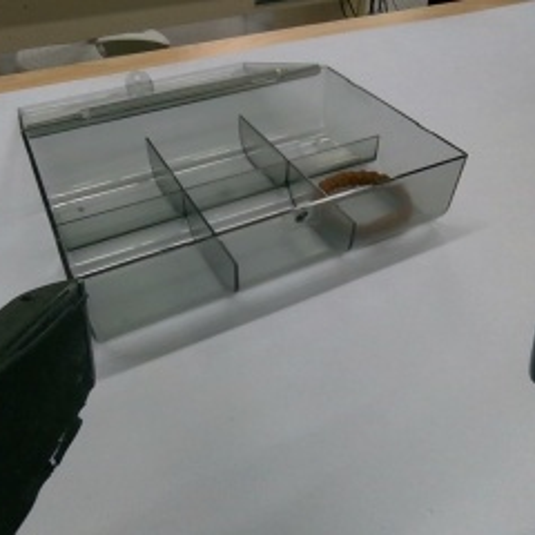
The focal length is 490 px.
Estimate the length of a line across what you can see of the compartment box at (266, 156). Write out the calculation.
True size ≈ 18.8 cm
Edge pixels: (55, 227), (397, 113)
Size in pixels = √((397 − 55)² + (227 − 113)²) = 360 px
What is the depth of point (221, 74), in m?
0.39
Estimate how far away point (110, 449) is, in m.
0.17
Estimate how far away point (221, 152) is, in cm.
29.9
